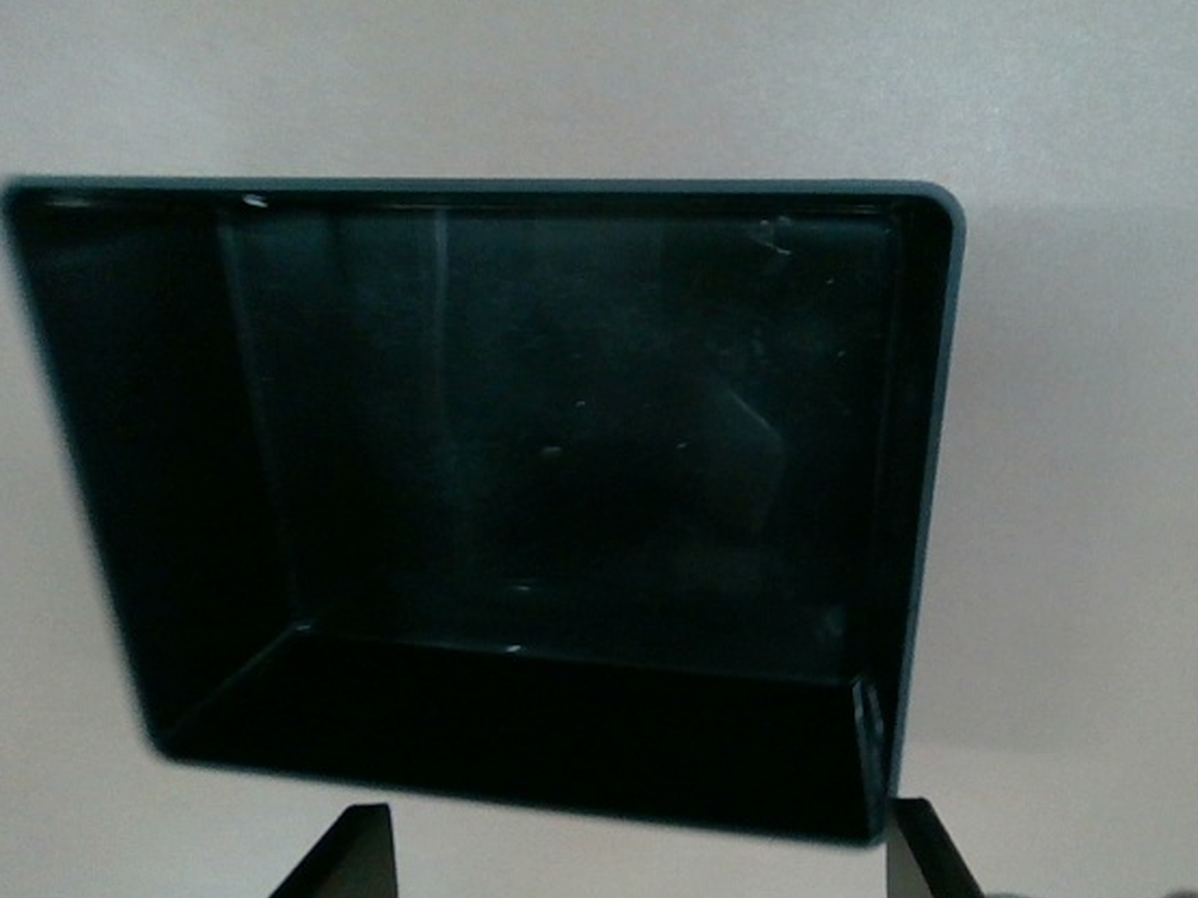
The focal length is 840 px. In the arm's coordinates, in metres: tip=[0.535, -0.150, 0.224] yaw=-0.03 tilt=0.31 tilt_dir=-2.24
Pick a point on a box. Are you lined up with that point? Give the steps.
Box: at (540, 463)
Spot straight below the gripper: (763, 456)
Offset right in the picture ≈ -0.108 m
Offset up in the picture ≈ -0.008 m
Picture right, in the arm's axes = (cos(yaw), sin(yaw)) = (cos(-0.03), sin(-0.03)) = (1.000, -0.030)
Picture up, in the arm's axes = (-sin(yaw), cos(yaw)) = (0.030, 1.000)
Move = offset right × picture right + offset up × picture up = -0.108 × (1.000, -0.030) + (-0.008) × (0.030, 1.000) = (-0.108, -0.005) m
New position = tip + move = (0.535, -0.150) + (-0.108, -0.005) = (0.427, -0.155) m
Distance to move = √((-0.108)² + (-0.005)²) = 0.108 m
Lined up (within 0.02 m)? 0.108 ≥ 0.02, so no
